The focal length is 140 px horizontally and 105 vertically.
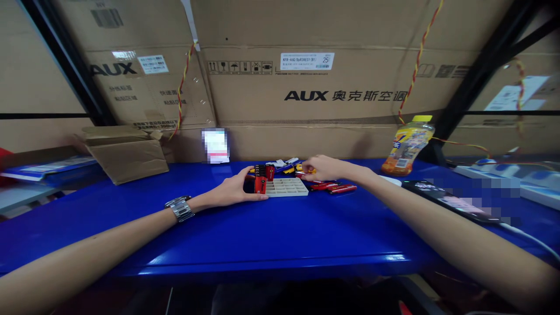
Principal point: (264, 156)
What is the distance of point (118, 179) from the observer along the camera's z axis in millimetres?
362

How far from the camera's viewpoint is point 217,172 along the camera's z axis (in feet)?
1.635

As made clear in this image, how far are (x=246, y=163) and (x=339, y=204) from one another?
1.192 ft

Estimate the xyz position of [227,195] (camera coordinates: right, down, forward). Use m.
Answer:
(-0.069, 0.096, 0.250)

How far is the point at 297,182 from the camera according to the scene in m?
0.349

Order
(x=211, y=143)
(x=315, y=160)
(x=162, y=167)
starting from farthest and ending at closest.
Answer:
1. (x=211, y=143)
2. (x=162, y=167)
3. (x=315, y=160)

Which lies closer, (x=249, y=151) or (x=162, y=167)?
(x=162, y=167)

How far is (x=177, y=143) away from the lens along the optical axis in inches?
19.02

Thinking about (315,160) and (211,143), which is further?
(211,143)

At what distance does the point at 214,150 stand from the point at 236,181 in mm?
292

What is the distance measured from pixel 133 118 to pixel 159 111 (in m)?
0.096

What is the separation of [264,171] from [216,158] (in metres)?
0.282

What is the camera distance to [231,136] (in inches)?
19.69

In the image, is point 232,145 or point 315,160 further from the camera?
point 232,145

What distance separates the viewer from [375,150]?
541 mm

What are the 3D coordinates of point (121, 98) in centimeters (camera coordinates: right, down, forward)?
(-42.8, -22.7, 40.5)

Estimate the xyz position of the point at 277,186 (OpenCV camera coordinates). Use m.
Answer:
(0.031, 0.097, 0.330)

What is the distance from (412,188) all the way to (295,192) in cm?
27.8

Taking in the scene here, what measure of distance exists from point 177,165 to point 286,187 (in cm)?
41.4

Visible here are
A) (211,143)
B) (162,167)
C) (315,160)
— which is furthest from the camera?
(211,143)

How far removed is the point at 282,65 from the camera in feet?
1.244

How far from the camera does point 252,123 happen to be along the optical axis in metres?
0.474

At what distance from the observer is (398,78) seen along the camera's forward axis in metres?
0.402
